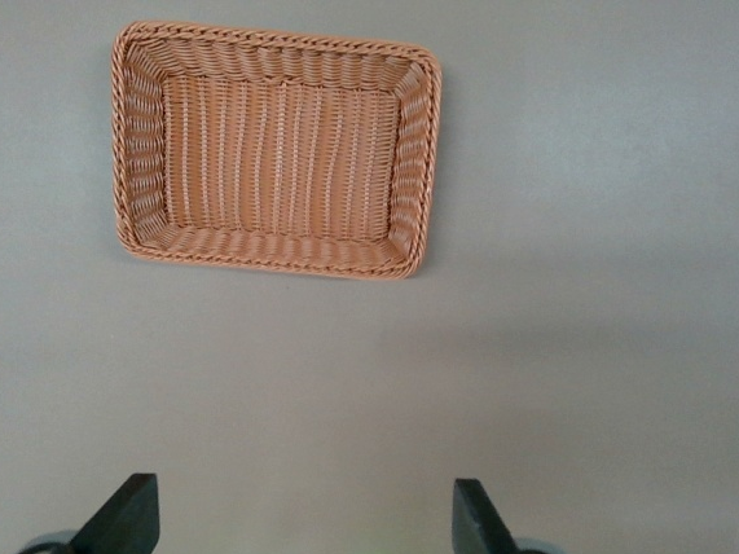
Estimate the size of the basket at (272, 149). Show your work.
Physical size: about 34.8 cm
Edge pixels: (114, 136), (434, 164)
Size in the image = sqrt((434 - 114)^2 + (164 - 136)^2) = 321 px
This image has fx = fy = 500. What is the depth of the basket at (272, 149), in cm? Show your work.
Distance = focal length * physical size / size in the image = 500 * 34.8 / 321 = 54.2 cm
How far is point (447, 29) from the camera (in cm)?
56.5
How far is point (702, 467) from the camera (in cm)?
69.1
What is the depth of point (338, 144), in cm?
59.2
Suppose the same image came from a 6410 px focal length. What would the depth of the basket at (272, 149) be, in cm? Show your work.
Distance = focal length * physical size / size in the image = 6410 * 34.8 / 321 = 694.9 cm
